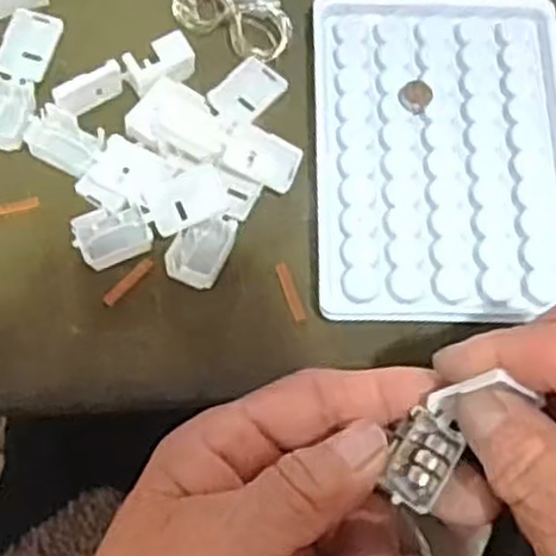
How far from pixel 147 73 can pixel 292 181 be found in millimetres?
69

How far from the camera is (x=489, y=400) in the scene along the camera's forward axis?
0.784ft

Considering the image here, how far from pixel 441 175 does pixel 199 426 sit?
0.444ft

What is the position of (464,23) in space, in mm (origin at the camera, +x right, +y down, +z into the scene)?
(73, -100, 340)

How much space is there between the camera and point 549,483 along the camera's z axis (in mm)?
221

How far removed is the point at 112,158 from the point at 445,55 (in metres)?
0.135

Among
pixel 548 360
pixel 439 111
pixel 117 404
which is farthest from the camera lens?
pixel 439 111

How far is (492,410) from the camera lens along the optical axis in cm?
23.7

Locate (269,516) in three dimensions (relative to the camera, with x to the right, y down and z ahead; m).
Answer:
(-0.002, 0.063, 0.229)

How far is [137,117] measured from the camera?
315mm

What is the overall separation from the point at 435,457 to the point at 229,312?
0.304 feet

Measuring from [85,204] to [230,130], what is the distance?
6.0cm

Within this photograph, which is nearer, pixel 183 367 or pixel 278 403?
pixel 278 403

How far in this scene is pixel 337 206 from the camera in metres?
0.313

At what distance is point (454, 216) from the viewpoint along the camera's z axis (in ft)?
1.036

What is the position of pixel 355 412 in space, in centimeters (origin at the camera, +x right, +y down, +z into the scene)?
(2.3, 4.0, 25.9)

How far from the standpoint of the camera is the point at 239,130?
0.316 meters

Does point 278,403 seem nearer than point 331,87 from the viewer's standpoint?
Yes

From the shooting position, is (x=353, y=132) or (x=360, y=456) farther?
(x=353, y=132)

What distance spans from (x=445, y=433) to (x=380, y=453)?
21 millimetres

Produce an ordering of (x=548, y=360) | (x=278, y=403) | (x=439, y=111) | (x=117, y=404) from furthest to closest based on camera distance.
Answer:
(x=439, y=111), (x=117, y=404), (x=278, y=403), (x=548, y=360)

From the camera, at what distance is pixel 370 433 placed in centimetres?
25.0

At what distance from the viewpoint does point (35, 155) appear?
315 millimetres
